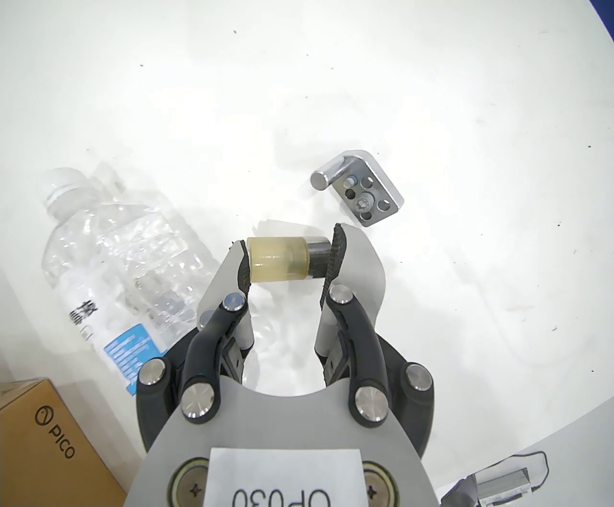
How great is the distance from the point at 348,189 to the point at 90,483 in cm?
37.0

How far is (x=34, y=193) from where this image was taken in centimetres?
16.9

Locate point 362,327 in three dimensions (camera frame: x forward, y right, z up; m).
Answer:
(0.070, 0.022, -0.024)

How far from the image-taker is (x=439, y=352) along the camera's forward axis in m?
0.155

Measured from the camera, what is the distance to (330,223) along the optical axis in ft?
0.477

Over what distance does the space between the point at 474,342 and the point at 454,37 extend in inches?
7.45

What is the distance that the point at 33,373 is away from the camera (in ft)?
0.714

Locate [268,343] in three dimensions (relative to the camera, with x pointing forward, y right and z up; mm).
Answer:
(171, -17, -69)

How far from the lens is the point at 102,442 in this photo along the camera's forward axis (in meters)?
0.226

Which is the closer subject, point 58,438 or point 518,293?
point 518,293

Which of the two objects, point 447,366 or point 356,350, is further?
point 447,366

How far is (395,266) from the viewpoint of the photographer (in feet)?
0.480

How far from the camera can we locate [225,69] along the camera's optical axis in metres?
0.133

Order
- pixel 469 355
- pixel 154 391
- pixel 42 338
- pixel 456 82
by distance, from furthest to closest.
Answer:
pixel 42 338
pixel 469 355
pixel 456 82
pixel 154 391

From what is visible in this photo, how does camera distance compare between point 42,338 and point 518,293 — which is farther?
point 42,338

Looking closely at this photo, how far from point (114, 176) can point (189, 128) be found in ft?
0.212

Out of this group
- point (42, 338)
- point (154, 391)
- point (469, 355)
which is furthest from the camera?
point (42, 338)

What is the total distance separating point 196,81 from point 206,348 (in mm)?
153

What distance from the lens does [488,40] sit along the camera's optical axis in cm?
11.1

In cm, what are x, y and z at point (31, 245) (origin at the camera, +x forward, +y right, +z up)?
(18.0, -21.1, 0.5)

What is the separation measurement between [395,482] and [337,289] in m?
0.054

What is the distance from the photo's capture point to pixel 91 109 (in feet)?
0.489

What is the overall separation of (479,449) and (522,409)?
47 mm
